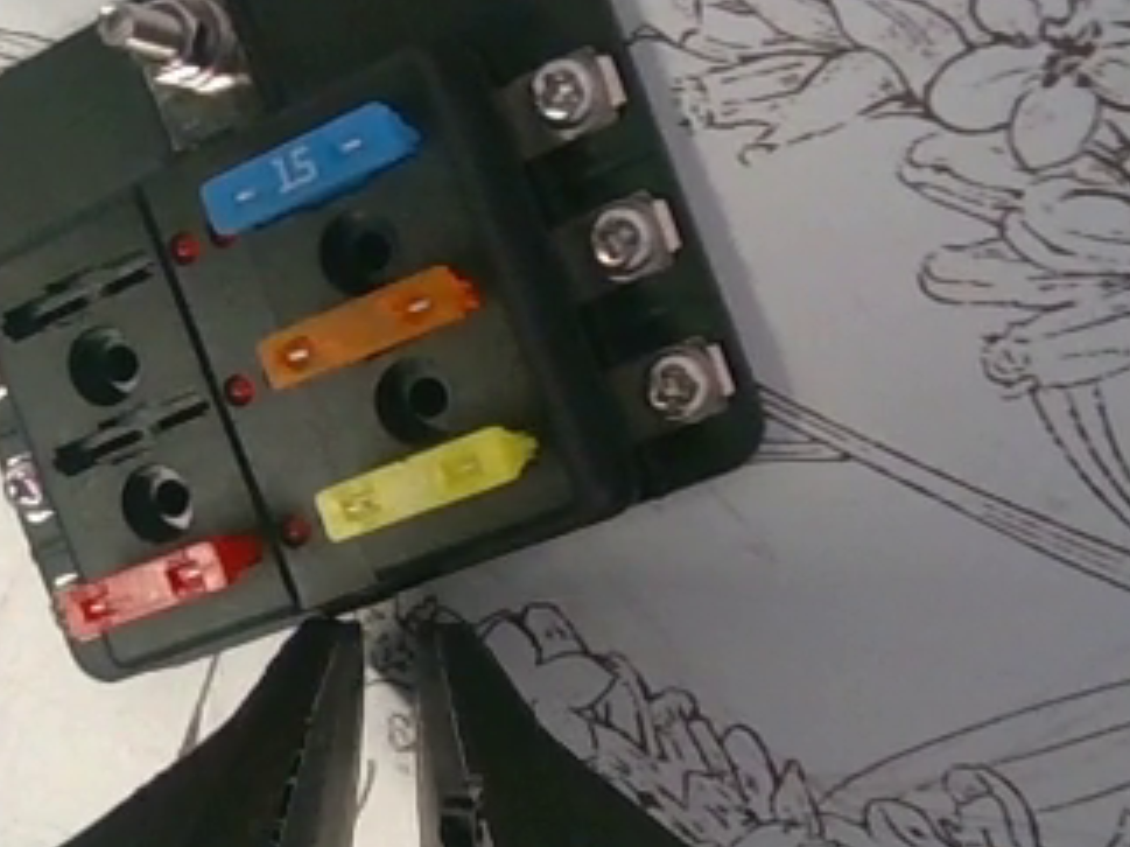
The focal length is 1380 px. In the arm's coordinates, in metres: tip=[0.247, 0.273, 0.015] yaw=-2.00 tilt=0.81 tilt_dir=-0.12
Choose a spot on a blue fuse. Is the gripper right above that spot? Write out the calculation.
Blue fuse: pixel (362, 145)
Spot straight below the gripper: (380, 636)
Offset right in the picture ≈ 0.008 m
Offset up in the picture ≈ 0.051 m
Picture right, in the arm's axes = (cos(yaw), sin(yaw)) = (cos(-2.00), sin(-2.00)) = (-0.416, -0.909)
Picture up, in the arm's axes = (-sin(yaw), cos(yaw)) = (0.909, -0.416)
Move = offset right × picture right + offset up × picture up = 0.008 × (-0.416, -0.909) + 0.051 × (0.909, -0.416) = (0.043, -0.028) m
Target = tip + move = (0.247, 0.273) + (0.043, -0.028) = (0.290, 0.245) m
Distance to move = √(0.043² + (-0.028)²) = 0.051 m
Lined up (within 0.02 m)? 0.051 ≥ 0.02, so no
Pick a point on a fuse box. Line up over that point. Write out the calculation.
Fuse box: pixel (320, 278)
Spot straight below the gripper: (380, 636)
Offset right in the picture ≈ 0.003 m
Offset up in the picture ≈ 0.040 m
Picture right, in the arm's axes = (cos(yaw), sin(yaw)) = (cos(-2.00), sin(-2.00)) = (-0.416, -0.909)
Picture up, in the arm's axes = (-sin(yaw), cos(yaw)) = (0.909, -0.416)
Move = offset right × picture right + offset up × picture up = 0.003 × (-0.416, -0.909) + 0.040 × (0.909, -0.416) = (0.035, -0.019) m
Target = tip + move = (0.247, 0.273) + (0.035, -0.019) = (0.282, 0.254) m
Distance to move = √(0.035² + (-0.019)²) = 0.040 m
Already lined up (within 0.02 m)? 0.040 ≥ 0.02, so no
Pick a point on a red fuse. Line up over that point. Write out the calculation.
Red fuse: pixel (197, 568)
Spot straight below the gripper: (380, 636)
Offset right in the picture ≈ -0.010 m
Offset up in the picture ≈ 0.012 m
Picture right, in the arm's axes = (cos(yaw), sin(yaw)) = (cos(-2.00), sin(-2.00)) = (-0.416, -0.909)
Picture up, in the arm's axes = (-sin(yaw), cos(yaw)) = (0.909, -0.416)
Move = offset right × picture right + offset up × picture up = -0.010 × (-0.416, -0.909) + 0.012 × (0.909, -0.416) = (0.015, 0.004) m
Target = tip + move = (0.247, 0.273) + (0.015, 0.004) = (0.262, 0.277) m
Distance to move = √(0.015² + 0.004²) = 0.016 m
Already lined up (within 0.02 m)? 0.016 < 0.02, so yes
